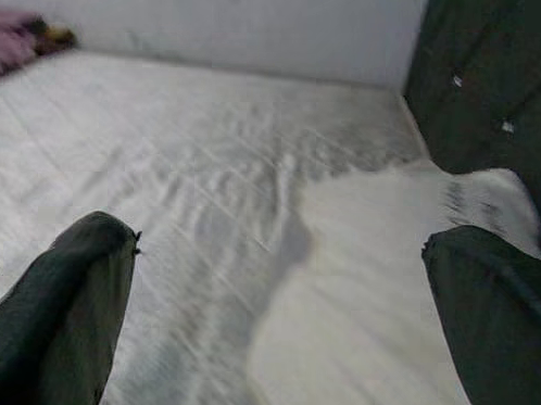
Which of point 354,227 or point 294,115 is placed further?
point 294,115

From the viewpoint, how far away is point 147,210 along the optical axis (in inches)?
28.53

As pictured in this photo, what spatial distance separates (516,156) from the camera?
0.646 metres

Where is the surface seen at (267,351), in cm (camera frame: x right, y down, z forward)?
(-0.3, 13.2, 38.8)

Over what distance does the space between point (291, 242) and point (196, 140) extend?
50.0 centimetres

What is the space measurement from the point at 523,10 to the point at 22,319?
81.7cm

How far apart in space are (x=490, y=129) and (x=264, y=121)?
513mm

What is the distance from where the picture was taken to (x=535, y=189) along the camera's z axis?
58.9 centimetres

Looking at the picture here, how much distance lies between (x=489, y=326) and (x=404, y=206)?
1.425ft

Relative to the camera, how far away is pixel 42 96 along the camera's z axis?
1081 mm

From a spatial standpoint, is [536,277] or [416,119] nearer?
[536,277]

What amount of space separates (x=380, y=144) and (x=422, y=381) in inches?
30.72

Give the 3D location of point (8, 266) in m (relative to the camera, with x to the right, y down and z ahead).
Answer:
(-0.355, 0.087, 0.578)

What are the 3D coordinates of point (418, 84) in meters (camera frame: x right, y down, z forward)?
(0.377, -0.302, 1.174)

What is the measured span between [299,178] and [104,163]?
1.228 ft

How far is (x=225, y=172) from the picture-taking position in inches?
33.80

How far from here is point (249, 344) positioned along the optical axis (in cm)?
52.5

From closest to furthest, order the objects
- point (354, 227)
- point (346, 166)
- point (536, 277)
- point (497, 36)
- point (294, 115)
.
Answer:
point (536, 277) → point (354, 227) → point (497, 36) → point (346, 166) → point (294, 115)

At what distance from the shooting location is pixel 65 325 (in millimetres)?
63

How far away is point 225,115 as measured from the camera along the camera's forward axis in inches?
42.82

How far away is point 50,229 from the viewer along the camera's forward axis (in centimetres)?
65.5

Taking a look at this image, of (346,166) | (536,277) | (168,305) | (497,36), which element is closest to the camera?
(536,277)

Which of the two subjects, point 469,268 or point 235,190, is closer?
point 469,268
